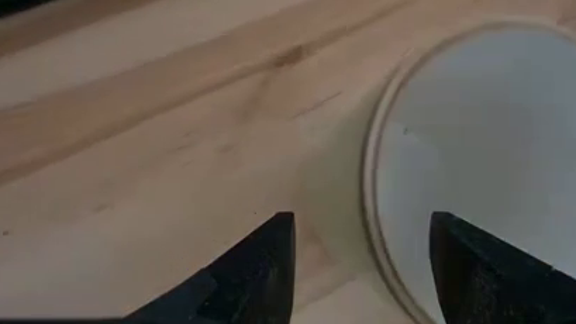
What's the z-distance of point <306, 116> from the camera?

232 mm

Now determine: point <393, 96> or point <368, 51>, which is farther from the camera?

Point <368, 51>

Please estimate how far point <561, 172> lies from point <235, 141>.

144 mm

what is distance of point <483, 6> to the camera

254 mm

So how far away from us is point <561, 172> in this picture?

127 mm

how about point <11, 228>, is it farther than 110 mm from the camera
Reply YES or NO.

YES

